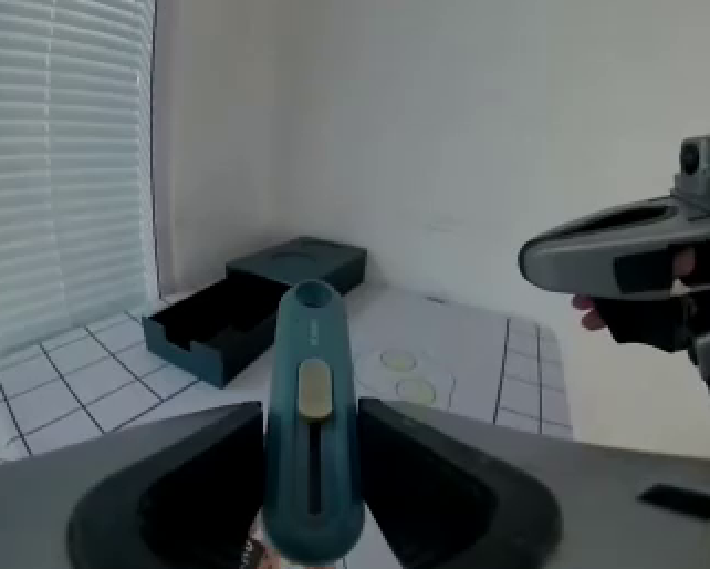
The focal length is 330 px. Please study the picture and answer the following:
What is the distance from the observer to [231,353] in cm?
34.2

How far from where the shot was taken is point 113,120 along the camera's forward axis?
373 mm

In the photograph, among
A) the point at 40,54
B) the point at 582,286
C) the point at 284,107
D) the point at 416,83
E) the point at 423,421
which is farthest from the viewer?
the point at 284,107

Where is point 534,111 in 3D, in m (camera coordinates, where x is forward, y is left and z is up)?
(0.475, -0.298, 0.268)

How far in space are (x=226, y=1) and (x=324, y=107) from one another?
0.915 feet

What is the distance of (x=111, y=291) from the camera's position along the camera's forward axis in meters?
0.441

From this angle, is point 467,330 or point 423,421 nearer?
point 423,421

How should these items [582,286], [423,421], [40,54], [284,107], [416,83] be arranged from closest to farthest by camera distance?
[423,421] → [582,286] → [40,54] → [416,83] → [284,107]

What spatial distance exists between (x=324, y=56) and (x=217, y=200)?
35.9 centimetres

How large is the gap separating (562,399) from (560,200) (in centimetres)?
30.8

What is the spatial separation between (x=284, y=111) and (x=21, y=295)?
1.937 ft

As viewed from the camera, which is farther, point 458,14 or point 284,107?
point 284,107

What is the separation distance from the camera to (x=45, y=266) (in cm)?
33.7

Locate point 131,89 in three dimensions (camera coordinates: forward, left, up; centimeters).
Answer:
(38.0, 33.1, 29.1)

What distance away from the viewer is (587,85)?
430 mm

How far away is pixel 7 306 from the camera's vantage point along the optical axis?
0.298 m

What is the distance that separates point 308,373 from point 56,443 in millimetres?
287

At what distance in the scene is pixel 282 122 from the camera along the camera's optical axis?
0.650m

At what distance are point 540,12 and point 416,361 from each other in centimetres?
57.9

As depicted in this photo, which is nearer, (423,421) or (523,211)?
(423,421)

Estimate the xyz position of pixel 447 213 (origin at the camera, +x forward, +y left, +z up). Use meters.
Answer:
(0.581, -0.166, 0.123)

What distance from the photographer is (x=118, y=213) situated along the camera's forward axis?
0.423 m

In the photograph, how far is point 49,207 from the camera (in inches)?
12.80
